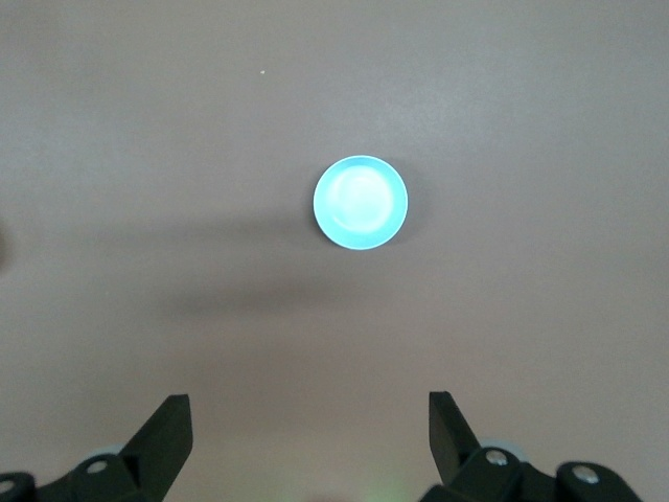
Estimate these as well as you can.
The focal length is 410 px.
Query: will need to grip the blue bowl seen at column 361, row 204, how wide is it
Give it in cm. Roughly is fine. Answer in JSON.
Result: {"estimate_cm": 13}
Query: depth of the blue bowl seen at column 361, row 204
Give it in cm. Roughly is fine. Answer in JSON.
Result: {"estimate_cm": 56}
